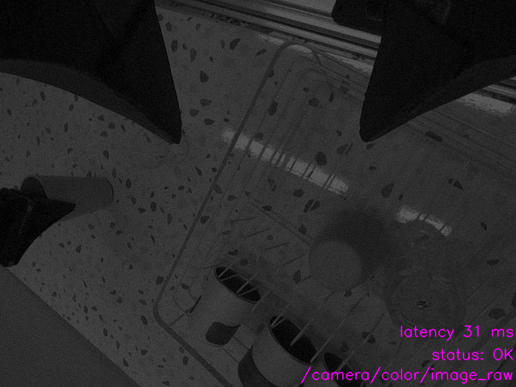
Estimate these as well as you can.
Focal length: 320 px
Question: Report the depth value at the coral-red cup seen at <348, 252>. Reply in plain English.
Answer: 11.5 inches, roughly.

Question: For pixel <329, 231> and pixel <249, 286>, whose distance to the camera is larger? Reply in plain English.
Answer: Probably pixel <249, 286>.

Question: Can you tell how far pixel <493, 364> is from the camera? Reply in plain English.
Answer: 14.3 inches, roughly.

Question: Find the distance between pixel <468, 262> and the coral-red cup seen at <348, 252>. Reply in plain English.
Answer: I'd say 7.1 inches.

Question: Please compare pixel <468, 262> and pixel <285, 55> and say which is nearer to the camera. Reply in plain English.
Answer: Going with pixel <468, 262>.

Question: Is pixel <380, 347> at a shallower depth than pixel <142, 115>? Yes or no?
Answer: No

